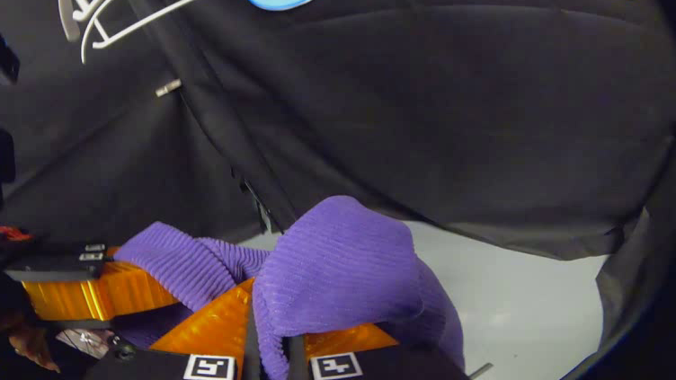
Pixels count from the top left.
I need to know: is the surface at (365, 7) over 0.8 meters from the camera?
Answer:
no
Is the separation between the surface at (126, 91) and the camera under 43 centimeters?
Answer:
no
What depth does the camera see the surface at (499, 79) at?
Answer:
approximately 48.2 centimeters
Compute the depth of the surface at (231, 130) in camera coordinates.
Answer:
approximately 98.5 centimeters
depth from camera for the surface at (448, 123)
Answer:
approximately 62.9 centimeters
